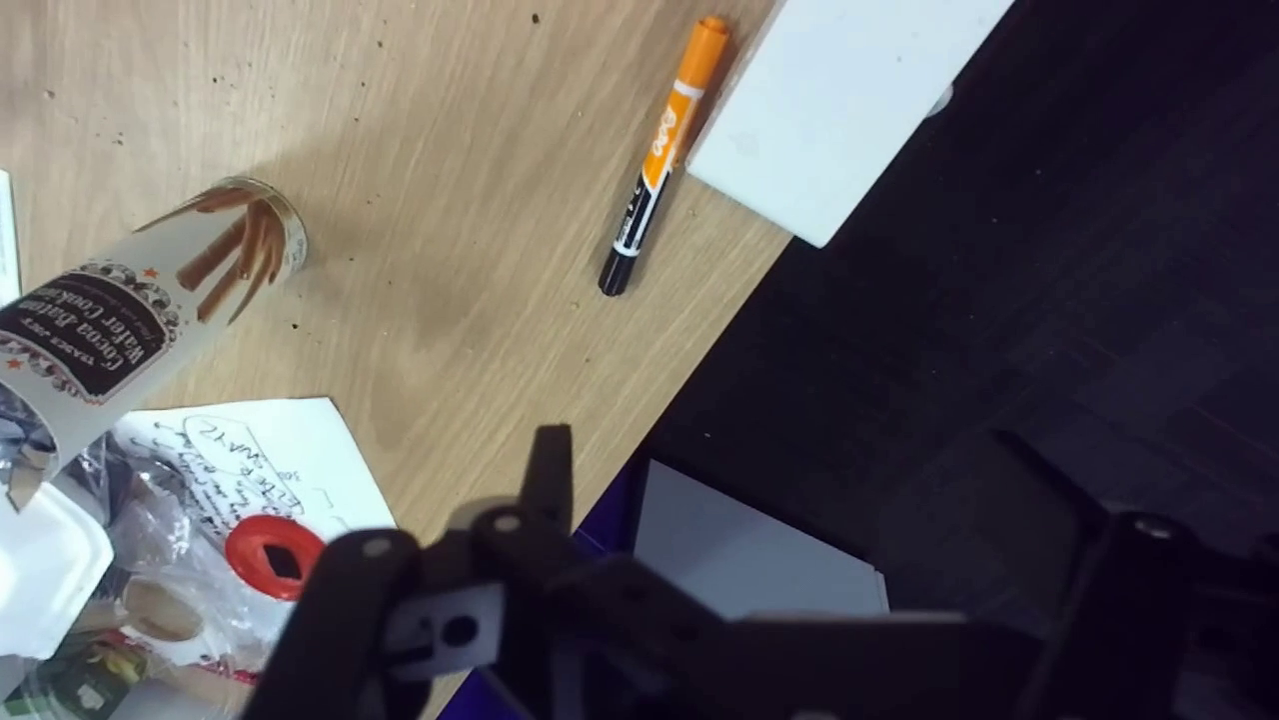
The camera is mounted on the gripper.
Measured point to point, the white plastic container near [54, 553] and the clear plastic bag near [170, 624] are 0.168 metres apart.
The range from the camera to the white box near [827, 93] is 0.306 metres.
